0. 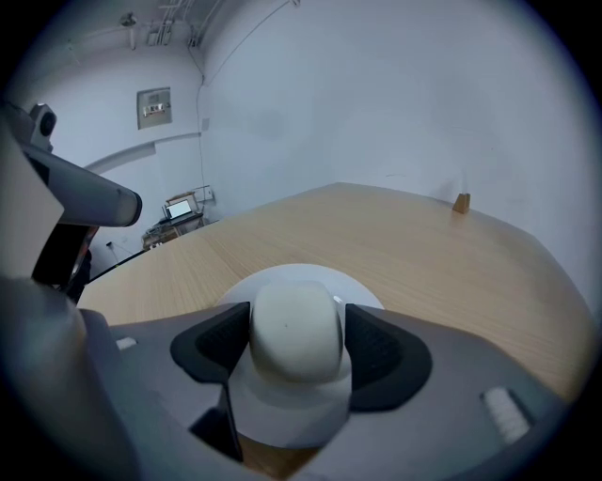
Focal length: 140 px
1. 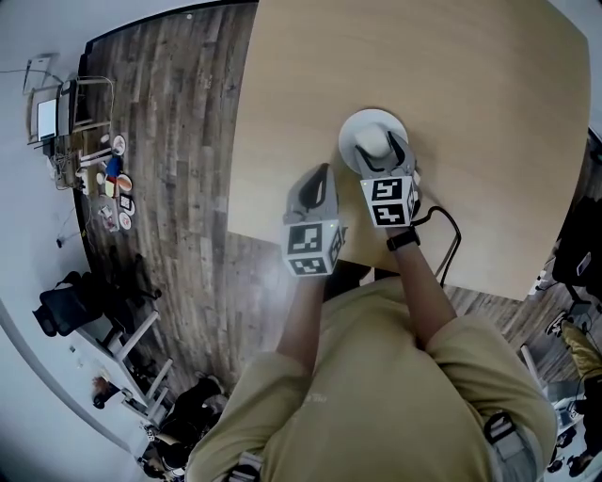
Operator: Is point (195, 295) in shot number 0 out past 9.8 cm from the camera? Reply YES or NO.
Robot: YES
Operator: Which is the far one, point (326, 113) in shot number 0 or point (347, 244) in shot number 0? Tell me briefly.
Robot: My answer is point (326, 113) in shot number 0.
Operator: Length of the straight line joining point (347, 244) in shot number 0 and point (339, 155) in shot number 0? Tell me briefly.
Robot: About 53.4 cm apart.
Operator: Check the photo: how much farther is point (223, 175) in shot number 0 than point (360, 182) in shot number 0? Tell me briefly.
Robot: That's about 78.1 cm.
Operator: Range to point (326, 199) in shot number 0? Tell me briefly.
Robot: It's roughly 42.6 cm from the lens.
